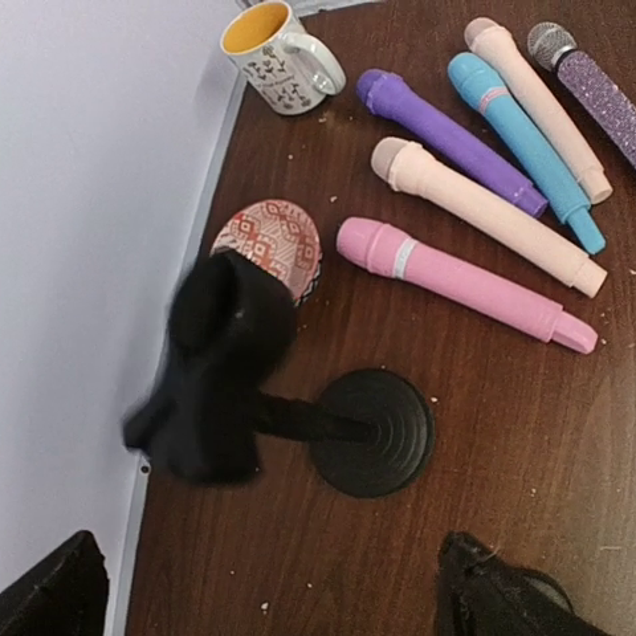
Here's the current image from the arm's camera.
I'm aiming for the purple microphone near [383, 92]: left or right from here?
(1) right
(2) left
1
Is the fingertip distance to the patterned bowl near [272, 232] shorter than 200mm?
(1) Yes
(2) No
2
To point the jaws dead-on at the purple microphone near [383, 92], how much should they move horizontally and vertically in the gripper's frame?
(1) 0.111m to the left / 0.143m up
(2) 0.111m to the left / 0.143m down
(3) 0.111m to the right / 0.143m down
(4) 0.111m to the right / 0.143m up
4
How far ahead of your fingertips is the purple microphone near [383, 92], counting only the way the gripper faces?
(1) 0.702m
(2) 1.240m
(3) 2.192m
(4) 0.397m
4
